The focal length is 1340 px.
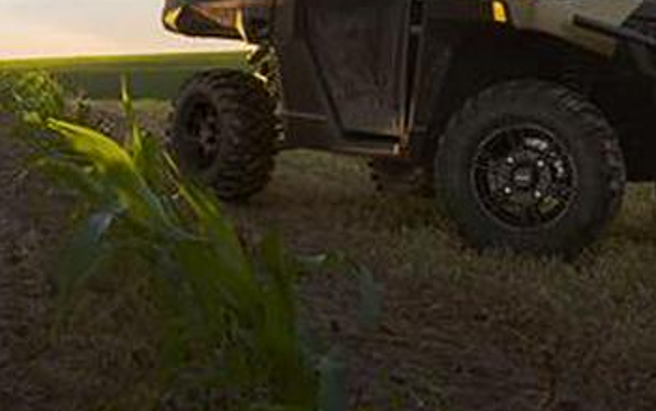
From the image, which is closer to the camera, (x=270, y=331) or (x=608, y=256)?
(x=270, y=331)

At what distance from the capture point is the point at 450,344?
356cm

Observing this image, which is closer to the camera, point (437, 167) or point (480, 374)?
point (480, 374)

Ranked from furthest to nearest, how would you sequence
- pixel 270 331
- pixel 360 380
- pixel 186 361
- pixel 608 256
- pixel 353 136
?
1. pixel 353 136
2. pixel 608 256
3. pixel 360 380
4. pixel 186 361
5. pixel 270 331

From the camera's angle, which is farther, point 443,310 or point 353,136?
point 353,136

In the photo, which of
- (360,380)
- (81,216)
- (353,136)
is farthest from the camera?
(353,136)

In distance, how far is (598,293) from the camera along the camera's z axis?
455 cm

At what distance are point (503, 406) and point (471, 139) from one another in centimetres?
274

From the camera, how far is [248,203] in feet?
23.8

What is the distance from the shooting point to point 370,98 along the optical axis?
6.40 meters

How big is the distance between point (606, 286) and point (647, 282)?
26 cm

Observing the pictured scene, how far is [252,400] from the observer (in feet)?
7.10

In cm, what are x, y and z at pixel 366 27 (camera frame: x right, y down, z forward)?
(18, -84, 636)

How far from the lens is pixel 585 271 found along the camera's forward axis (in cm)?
502

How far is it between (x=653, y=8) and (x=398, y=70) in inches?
47.3

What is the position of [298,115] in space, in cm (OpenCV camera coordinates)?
(-15, -46, 682)

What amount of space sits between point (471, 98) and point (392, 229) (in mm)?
792

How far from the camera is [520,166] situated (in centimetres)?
556

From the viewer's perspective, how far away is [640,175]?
20.3ft

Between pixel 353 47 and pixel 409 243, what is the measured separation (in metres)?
1.34

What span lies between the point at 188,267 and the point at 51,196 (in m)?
4.10

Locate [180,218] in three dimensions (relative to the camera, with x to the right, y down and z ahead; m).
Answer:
(-0.27, 0.02, 2.49)

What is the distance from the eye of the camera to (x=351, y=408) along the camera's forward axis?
9.30ft
